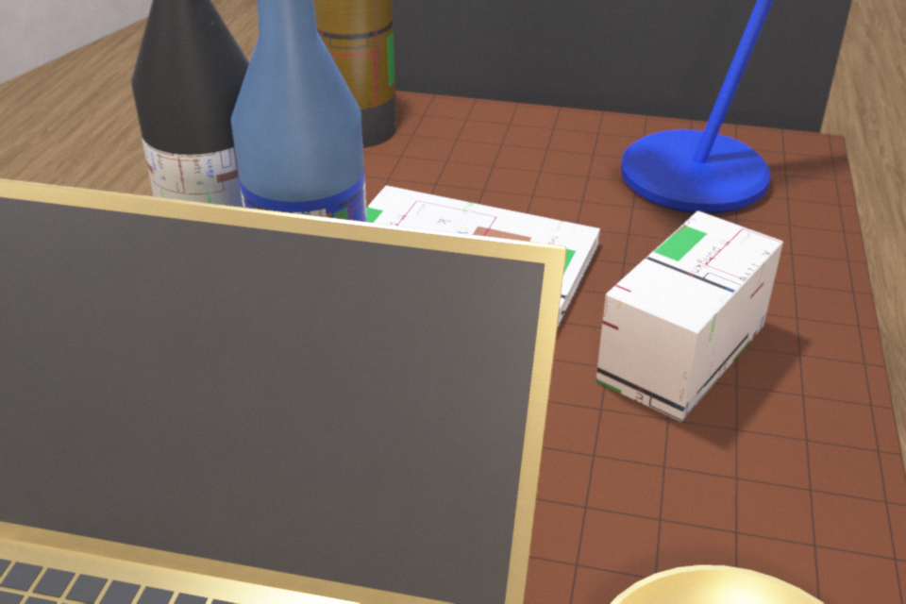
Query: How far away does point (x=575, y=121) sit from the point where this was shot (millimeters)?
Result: It's roughly 1004 millimetres from the lens.
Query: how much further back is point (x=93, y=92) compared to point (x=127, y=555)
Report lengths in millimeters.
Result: 2372 millimetres, approximately.
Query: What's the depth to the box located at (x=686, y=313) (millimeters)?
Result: 629 millimetres.
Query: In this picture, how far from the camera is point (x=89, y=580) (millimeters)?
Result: 542 millimetres, roughly.
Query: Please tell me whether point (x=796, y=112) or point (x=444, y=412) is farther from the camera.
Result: Point (x=796, y=112), it's more distant.
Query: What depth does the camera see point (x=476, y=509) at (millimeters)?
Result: Somewhere near 513 millimetres.
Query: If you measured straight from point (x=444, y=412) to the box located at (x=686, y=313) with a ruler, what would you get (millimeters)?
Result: ~197 millimetres
